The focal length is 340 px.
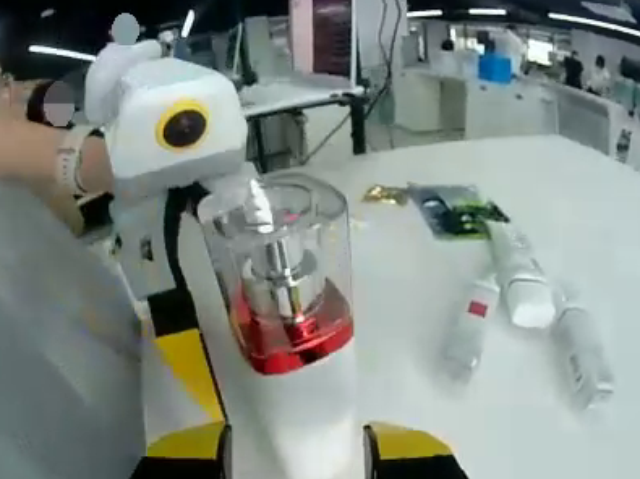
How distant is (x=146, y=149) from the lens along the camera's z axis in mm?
148

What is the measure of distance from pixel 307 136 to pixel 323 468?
204.6 cm

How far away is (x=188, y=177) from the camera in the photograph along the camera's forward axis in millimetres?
177

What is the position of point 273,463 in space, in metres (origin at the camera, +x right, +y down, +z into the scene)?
(-0.027, 0.136, 0.176)

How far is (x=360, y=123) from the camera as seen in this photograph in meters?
0.810

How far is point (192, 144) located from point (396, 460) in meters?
0.159

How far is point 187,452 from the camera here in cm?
7.7

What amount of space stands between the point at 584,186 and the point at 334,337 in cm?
68.8

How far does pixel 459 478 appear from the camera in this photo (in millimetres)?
66

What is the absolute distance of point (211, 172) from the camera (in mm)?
184

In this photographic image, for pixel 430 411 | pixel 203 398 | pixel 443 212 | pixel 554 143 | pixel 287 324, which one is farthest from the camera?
pixel 554 143

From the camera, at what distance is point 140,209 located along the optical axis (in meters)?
0.172

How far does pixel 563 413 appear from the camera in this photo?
17.8cm

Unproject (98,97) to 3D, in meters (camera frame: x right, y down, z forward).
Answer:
(-0.111, -0.077, 0.139)

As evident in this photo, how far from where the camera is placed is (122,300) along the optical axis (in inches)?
12.02

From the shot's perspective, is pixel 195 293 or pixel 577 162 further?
pixel 577 162

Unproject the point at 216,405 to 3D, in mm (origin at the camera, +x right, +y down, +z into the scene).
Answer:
(-48, 77, 142)

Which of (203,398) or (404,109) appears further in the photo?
(404,109)

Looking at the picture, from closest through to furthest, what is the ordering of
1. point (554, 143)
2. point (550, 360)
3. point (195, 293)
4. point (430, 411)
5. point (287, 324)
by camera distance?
point (287, 324) → point (430, 411) → point (550, 360) → point (195, 293) → point (554, 143)

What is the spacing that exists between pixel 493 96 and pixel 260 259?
2.929m

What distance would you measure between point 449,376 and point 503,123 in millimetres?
2716

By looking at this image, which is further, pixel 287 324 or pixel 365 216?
pixel 365 216

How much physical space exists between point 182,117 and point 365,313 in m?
0.214
